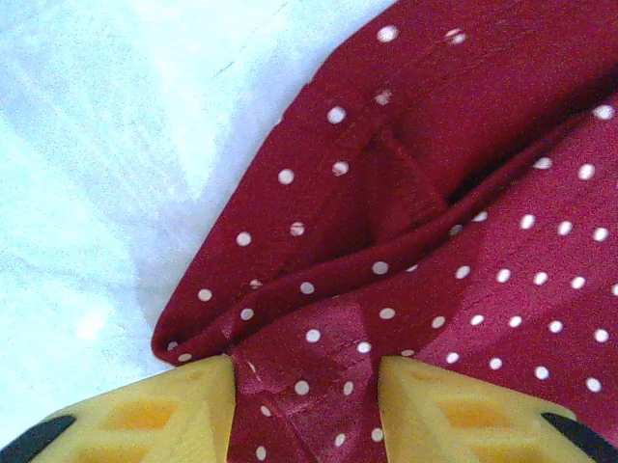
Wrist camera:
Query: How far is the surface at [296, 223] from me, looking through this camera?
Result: 3.2 in.
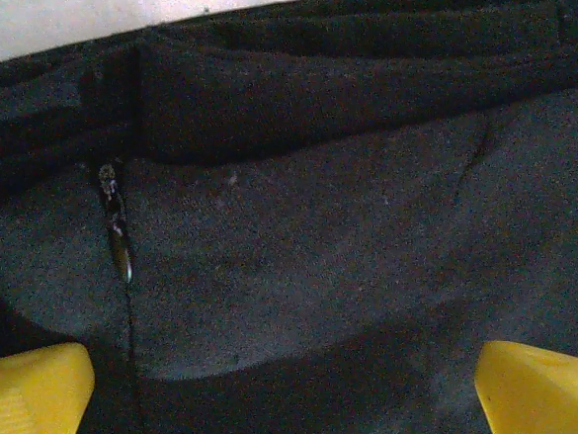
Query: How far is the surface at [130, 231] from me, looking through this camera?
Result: 3.3 in.
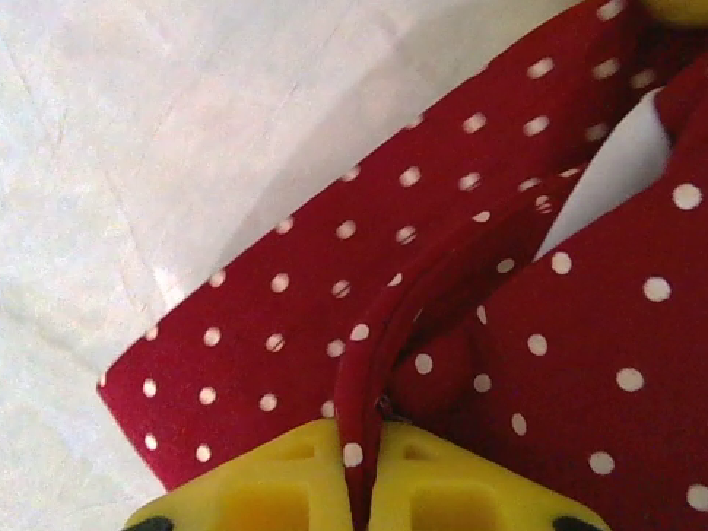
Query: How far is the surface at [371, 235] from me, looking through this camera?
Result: 4.7 in.
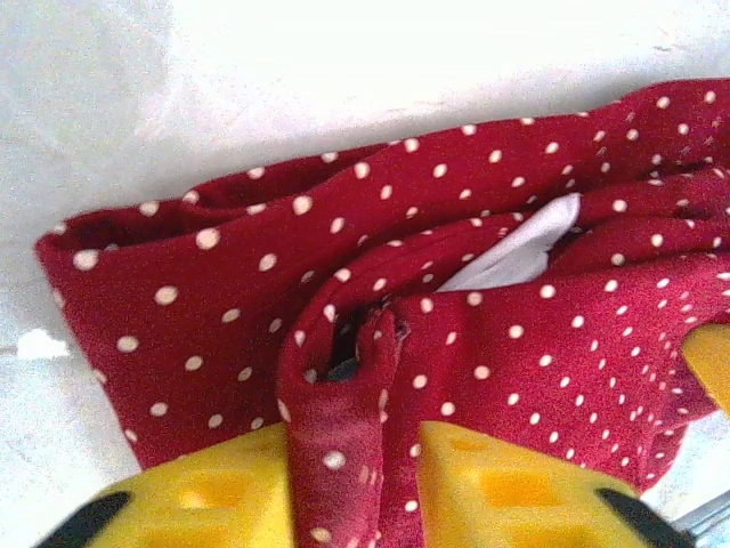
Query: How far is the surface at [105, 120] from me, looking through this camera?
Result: 3.0 in.
